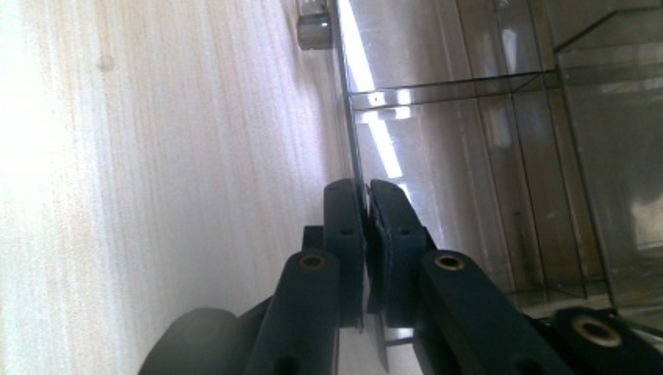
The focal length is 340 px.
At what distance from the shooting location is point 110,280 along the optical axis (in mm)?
111

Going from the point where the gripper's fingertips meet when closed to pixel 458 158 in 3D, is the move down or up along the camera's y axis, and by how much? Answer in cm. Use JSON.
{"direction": "up", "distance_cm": 1.9}

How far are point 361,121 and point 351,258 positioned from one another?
6.2cm

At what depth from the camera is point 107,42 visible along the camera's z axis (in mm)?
118

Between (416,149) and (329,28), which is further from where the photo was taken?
(416,149)

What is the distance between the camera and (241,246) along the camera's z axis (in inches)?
4.52

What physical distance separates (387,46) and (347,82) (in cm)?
2.1

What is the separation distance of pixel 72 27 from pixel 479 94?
14.2 cm

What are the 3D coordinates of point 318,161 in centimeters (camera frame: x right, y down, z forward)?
(-0.4, -0.9, 11.9)

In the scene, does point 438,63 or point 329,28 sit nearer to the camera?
point 329,28

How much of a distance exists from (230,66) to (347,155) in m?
0.05

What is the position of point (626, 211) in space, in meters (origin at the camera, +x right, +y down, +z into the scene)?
(0.093, 0.007, 0.106)

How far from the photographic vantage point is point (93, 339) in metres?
0.11

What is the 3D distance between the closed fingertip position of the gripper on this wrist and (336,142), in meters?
0.03

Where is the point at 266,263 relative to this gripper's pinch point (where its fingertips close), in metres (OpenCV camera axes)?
(-0.031, 0.017, 0.003)

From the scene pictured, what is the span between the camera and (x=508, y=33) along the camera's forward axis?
11.3cm

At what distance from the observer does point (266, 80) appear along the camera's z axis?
0.12 m

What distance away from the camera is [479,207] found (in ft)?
0.38

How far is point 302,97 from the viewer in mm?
121

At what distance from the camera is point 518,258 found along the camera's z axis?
104mm

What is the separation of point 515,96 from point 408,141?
37mm

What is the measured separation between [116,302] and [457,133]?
0.13 metres

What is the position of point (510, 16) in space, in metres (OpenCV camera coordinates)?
(0.062, -0.059, 0.115)

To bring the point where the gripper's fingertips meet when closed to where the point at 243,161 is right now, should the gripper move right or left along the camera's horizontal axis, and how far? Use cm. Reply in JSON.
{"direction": "left", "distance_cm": 3.9}
